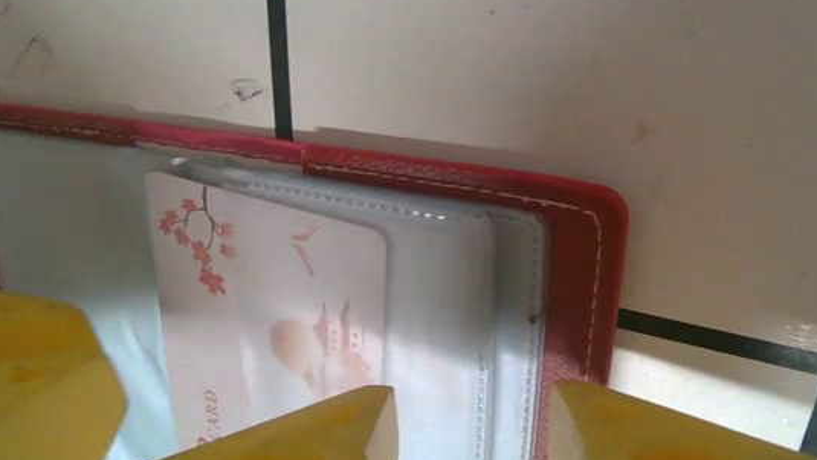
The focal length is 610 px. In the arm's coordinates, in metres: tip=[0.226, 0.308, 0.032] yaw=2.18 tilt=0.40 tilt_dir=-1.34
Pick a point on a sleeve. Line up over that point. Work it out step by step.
Sleeve: at (263, 295)
Where the gripper would land: (499, 369)
Offset right in the picture ≈ -0.049 m
Offset up in the picture ≈ 0.006 m
Picture right, in the arm's axes = (cos(yaw), sin(yaw)) = (cos(2.18), sin(2.18)) = (-0.572, 0.820)
Picture up, in the arm's axes = (-sin(yaw), cos(yaw)) = (-0.820, -0.572)
Move = offset right · picture right + offset up · picture up = -0.049 · (-0.572, 0.820) + 0.006 · (-0.820, -0.572) = (0.023, -0.044) m
Goal = tip + move = (0.226, 0.308) + (0.023, -0.044) = (0.249, 0.264) m
Distance to move = √(0.023² + (-0.044)²) = 0.050 m
Lined up to begin with (within 0.02 m)? 0.050 ≥ 0.02, so no
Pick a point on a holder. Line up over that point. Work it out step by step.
Holder: at (439, 294)
Where the gripper would land: (499, 369)
Offset right in the picture ≈ -0.011 m
Offset up in the picture ≈ 0.014 m
Picture right, in the arm's axes = (cos(yaw), sin(yaw)) = (cos(2.18), sin(2.18)) = (-0.572, 0.820)
Picture up, in the arm's axes = (-sin(yaw), cos(yaw)) = (-0.820, -0.572)
Move = offset right · picture right + offset up · picture up = -0.011 · (-0.572, 0.820) + 0.014 · (-0.820, -0.572) = (-0.005, -0.017) m
Goal = tip + move = (0.226, 0.308) + (-0.005, -0.017) = (0.221, 0.291) m
Distance to move = √((-0.005)² + (-0.017)²) = 0.018 m
Lined up to begin with (within 0.02 m)? 0.018 < 0.02, so yes
